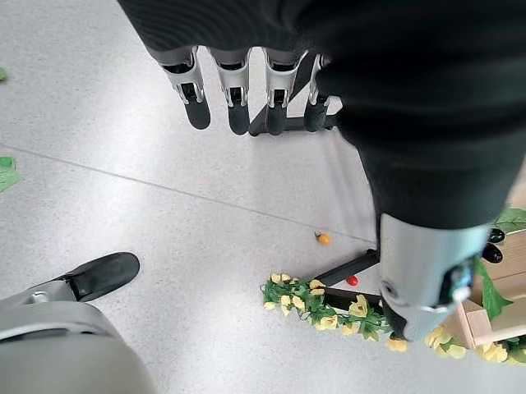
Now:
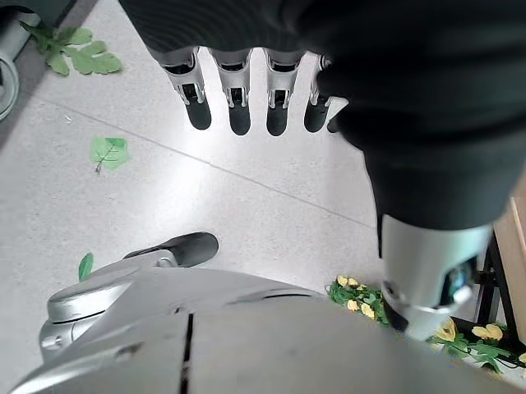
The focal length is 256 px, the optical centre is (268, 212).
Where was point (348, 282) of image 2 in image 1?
[282, 278]
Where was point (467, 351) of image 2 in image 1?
[378, 324]
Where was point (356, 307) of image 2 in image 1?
[289, 301]
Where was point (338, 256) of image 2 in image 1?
[271, 255]
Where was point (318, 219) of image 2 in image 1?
[248, 222]
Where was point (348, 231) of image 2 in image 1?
[278, 229]
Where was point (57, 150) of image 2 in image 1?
out of view
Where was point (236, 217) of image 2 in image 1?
[159, 231]
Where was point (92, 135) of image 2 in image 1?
out of view
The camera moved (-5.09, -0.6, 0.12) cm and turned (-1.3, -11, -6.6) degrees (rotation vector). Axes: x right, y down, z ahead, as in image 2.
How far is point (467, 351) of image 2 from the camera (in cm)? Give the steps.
Match in image 1: (378, 324)
Lens distortion: small
Without the rotation = (378, 324) rotated by (1.3, 11, 6.6) degrees = (425, 344)
Parallax in x = 425 - 467 = -42 px
Pixels from centre = 425 - 268 = 157 px
Depth = (focal length * move right - pixels from centre * move ahead) / parallax = (256 * (-5.09) - 157 * 0.12) / (-42) = (-1303.04 - 18.84) / (-42) = -1321.88 / (-42) = 31.5 cm
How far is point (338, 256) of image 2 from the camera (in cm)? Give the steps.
Match in image 1: (271, 255)
Lens distortion: small
Without the rotation = (271, 255) rotated by (1.3, 11, 6.6) degrees = (316, 253)
Parallax in x = 316 - 338 = -22 px
Pixels from centre = 316 - 268 = 48 px
Depth = (focal length * move right - pixels from centre * move ahead) / parallax = (256 * (-5.09) - 48 * 0.12) / (-22) = (-1303.04 - 5.76) / (-22) = -1308.8 / (-22) = 59.5 cm
